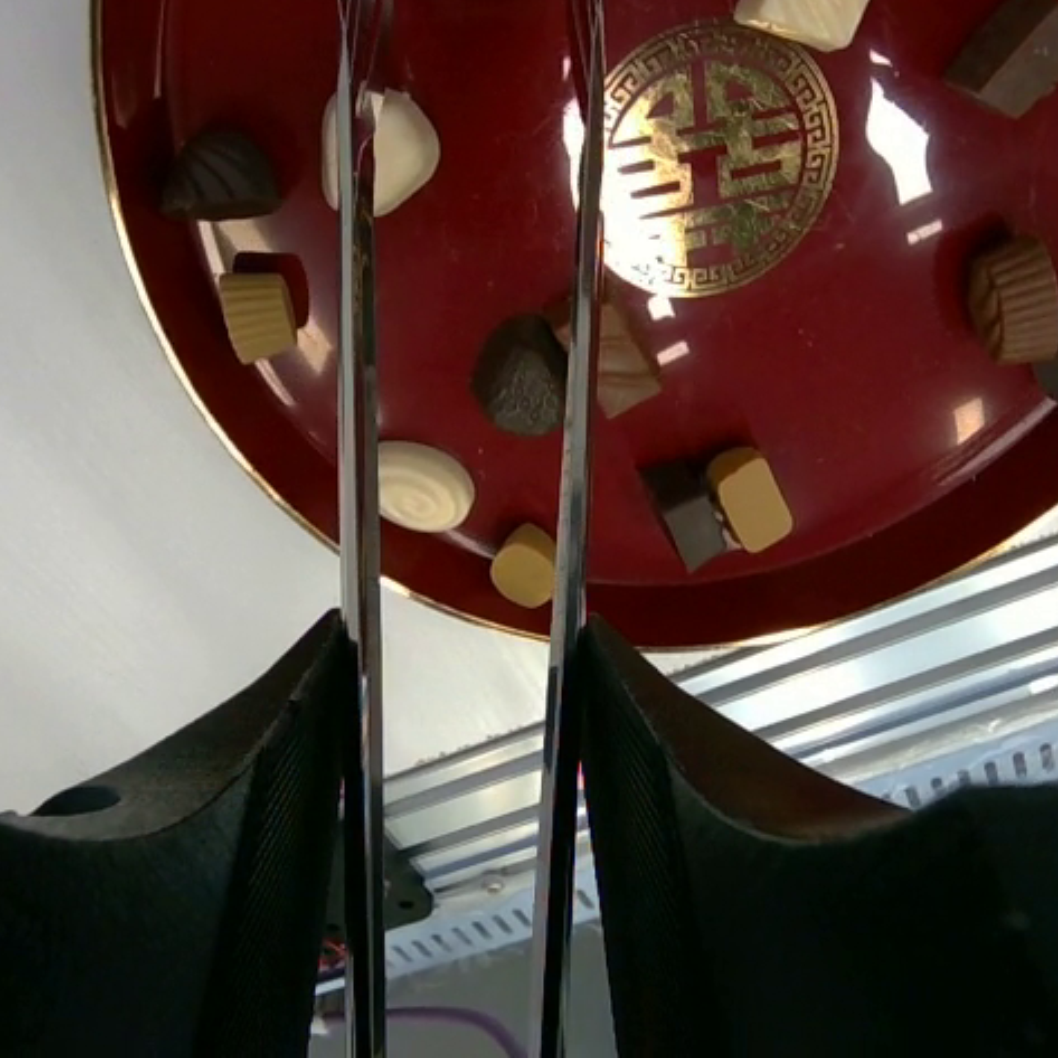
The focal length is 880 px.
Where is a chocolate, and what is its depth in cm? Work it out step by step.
Pixel: (222, 180)
Opposite edges: (168, 175), (274, 175)
Span in the image = 274 - 168 = 106 px
Actual span ≈ 2.5 cm
Distance from the camera = focal length * actual span / span in the image = 880 * 2.5 / 106 = 20.8 cm
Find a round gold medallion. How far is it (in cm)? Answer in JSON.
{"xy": [719, 112], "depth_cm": 22.6}
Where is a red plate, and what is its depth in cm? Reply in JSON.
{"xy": [828, 352], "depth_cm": 26.3}
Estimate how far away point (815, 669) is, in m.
0.34
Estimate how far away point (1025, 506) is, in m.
0.27
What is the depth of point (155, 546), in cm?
30.7
